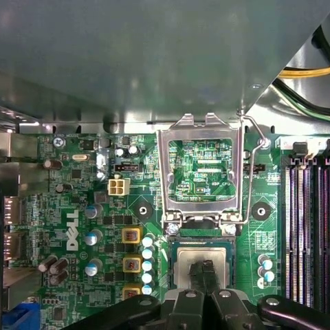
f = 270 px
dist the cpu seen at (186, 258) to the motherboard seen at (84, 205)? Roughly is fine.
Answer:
0.07 meters
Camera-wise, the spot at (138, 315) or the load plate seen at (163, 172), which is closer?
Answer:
The spot at (138, 315)
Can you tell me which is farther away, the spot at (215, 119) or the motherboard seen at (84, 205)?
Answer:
The motherboard seen at (84, 205)
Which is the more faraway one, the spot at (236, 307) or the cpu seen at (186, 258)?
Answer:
The cpu seen at (186, 258)
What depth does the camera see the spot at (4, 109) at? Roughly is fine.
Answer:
0.15 meters
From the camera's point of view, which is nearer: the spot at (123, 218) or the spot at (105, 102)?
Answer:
The spot at (105, 102)
